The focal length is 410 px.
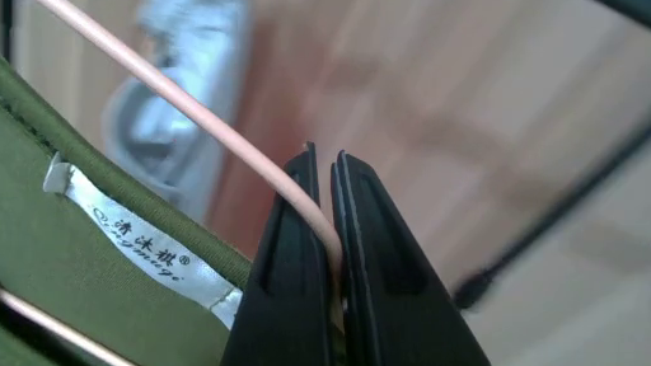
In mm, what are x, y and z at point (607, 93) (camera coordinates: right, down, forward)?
(442, -141, 674)

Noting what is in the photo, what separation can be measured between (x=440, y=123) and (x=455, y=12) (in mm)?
198

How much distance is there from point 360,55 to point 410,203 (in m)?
0.34

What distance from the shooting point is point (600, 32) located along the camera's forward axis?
0.62 metres

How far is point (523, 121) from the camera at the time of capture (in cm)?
72.5

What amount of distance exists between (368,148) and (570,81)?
0.35m

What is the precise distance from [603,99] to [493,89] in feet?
0.54

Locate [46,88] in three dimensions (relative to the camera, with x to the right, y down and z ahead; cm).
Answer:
(-67.9, -23.1, 94.6)

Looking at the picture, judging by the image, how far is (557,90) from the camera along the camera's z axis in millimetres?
680

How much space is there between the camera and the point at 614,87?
0.67m

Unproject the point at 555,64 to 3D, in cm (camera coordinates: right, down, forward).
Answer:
(35.4, -18.4, 65.8)

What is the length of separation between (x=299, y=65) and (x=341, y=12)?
0.12 meters

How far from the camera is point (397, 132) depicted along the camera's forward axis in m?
0.80

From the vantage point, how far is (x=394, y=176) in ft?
2.83

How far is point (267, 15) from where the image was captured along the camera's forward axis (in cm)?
71.4

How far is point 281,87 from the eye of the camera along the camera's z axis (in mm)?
794

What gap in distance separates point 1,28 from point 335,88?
0.73 meters

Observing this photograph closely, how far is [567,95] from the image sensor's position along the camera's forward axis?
2.237ft
